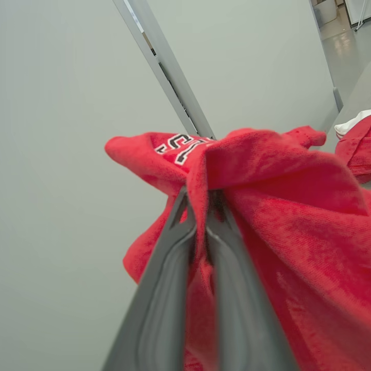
Seen from the camera, point (43,208) lies at a depth of 49.0 centimetres.
From the lens, point (36,238) is about 48.3 centimetres away.
The straight-line distance between point (10,282) and point (88,357) is 24.5 centimetres.
Relative to the camera, point (10,282) sits at a depth of 45.6 centimetres.
Point (331,40) has a depth from the camera of 322.3 centimetres.
The depth gap between point (88,357) and the farther point (278,38) is 44.5 centimetres.
The vector from point (43,208) to point (331,40) has a length of 402.8 centimetres.
The estimated depth of point (98,30) from the camera is 54.9 centimetres.
